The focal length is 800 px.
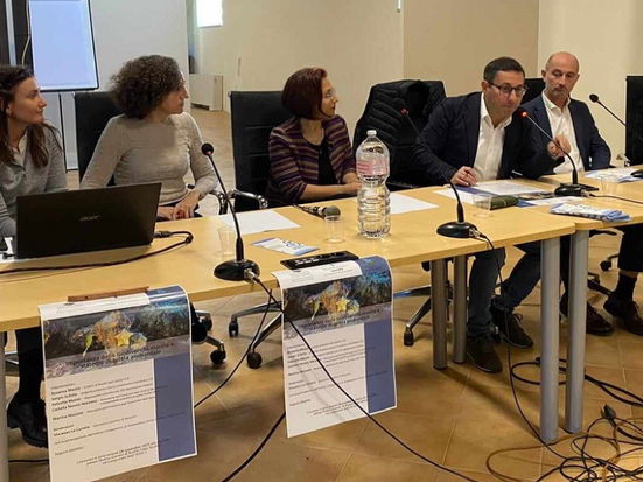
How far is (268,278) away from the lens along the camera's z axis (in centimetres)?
167

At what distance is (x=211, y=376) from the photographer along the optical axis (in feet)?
9.07

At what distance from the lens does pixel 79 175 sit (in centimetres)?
291

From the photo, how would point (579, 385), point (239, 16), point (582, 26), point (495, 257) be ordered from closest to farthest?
point (579, 385), point (495, 257), point (582, 26), point (239, 16)

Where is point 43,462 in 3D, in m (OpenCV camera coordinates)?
(-0.75, 0.60, 2.19)

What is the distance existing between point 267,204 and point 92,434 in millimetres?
1478

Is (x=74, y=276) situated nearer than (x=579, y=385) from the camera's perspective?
Yes

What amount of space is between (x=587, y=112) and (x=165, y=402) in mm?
2252

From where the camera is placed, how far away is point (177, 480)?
209cm

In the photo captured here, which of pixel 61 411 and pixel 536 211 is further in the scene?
pixel 536 211

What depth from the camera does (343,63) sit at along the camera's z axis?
6.61 m

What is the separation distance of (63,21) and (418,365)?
440 cm

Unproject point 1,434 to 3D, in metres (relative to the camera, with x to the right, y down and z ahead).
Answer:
(-0.60, 0.36, 1.52)

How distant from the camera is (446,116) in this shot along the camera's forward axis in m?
2.89

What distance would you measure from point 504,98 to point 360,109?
12.5 feet

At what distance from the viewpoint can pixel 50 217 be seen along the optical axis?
1752mm

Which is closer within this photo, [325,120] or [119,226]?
[119,226]

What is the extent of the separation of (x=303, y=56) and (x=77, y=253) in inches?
231

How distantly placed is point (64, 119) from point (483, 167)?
4826mm

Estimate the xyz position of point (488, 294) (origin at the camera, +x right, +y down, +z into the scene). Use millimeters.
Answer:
(577, 186, 2746)

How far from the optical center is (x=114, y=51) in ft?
24.9

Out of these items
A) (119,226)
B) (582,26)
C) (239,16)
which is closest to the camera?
(119,226)

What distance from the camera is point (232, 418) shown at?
244 centimetres
